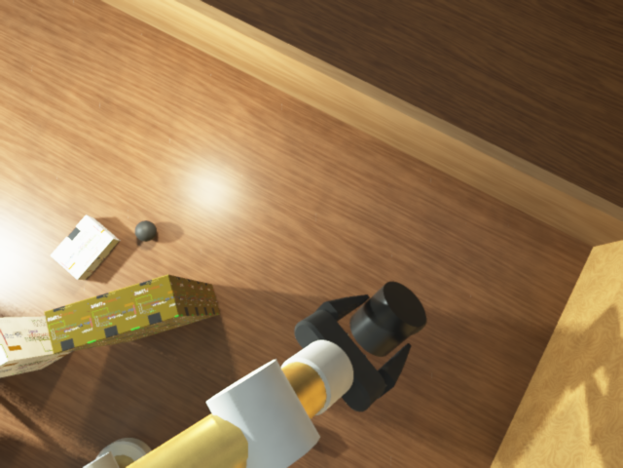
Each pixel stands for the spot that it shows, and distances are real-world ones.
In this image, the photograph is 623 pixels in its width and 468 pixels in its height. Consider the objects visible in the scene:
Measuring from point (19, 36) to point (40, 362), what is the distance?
2.158 ft

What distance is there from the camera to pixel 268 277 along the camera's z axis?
1.01 m

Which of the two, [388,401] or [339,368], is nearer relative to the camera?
[339,368]

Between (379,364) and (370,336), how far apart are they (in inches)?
10.34

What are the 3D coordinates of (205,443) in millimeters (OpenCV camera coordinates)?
(-96, 190, 485)

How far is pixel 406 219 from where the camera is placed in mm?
1016

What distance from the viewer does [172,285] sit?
0.73m

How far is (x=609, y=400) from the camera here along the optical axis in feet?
2.32

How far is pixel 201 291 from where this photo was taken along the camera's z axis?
2.962ft

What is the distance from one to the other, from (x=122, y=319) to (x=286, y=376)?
11.37 inches

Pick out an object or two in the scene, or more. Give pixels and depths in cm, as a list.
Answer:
- ball (145, 230): 98.7 cm
- box (85, 248): 99.0 cm

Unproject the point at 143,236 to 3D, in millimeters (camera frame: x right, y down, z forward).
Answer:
(-311, 5, 989)

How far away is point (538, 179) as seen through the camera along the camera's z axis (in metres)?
0.85

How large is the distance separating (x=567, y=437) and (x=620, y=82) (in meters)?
1.49

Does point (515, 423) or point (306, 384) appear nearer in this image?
point (306, 384)

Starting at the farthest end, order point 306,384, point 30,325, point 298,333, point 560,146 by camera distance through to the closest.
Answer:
point 560,146 > point 30,325 > point 298,333 > point 306,384

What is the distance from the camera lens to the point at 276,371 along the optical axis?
51.9cm

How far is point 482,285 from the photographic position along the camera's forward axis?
995 millimetres
